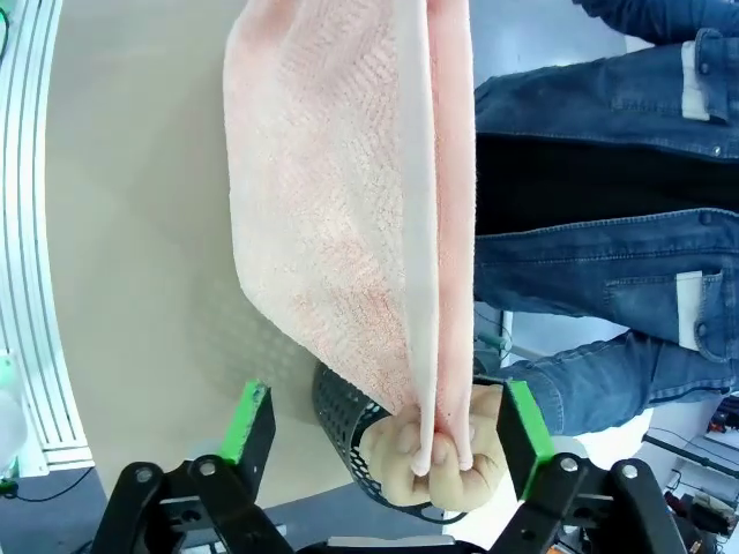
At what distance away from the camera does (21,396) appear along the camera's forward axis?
530 mm

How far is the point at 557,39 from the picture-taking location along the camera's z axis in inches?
82.24

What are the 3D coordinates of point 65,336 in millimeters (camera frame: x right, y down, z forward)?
(-422, 71, 465)

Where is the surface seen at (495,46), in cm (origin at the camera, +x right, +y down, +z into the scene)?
(64.7, -123.4, 185.5)

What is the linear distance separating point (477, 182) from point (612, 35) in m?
3.041

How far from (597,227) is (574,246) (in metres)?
0.041

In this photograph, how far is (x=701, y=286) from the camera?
1.228 ft

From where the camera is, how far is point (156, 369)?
1.763ft

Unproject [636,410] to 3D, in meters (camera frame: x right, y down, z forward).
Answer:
(0.328, 0.155, 0.426)

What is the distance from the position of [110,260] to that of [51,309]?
0.216m

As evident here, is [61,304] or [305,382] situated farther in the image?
[305,382]

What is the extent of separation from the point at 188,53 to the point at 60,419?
2.138ft

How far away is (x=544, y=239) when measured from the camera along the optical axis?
1.714ft

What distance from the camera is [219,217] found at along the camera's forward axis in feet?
1.817

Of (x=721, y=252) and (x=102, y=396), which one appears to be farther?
(x=102, y=396)

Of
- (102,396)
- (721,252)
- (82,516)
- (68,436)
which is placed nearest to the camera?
(721,252)

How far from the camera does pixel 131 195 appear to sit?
48.8 centimetres

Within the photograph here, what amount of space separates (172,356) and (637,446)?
1.834 meters

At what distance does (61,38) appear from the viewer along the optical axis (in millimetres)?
388

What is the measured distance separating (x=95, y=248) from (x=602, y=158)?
2.166ft

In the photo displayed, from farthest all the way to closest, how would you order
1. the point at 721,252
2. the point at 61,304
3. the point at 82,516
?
the point at 82,516 > the point at 61,304 > the point at 721,252

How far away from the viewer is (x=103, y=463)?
50.6 cm

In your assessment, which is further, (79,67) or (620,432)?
(620,432)
